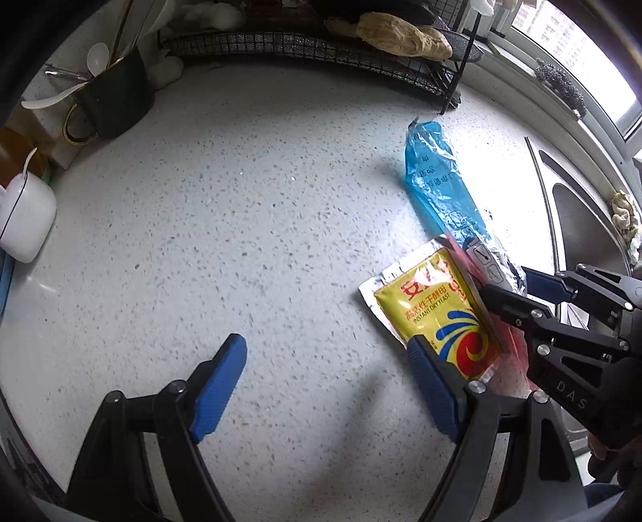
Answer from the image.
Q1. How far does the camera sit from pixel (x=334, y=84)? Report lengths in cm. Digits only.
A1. 19.9

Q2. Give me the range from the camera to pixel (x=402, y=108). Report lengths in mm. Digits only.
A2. 194

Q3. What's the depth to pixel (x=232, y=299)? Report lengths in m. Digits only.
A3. 0.128

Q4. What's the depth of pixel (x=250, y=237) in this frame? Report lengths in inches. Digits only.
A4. 5.5

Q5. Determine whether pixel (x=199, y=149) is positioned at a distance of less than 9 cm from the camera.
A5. no

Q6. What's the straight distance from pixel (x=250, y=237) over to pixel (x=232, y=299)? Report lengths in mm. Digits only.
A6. 38

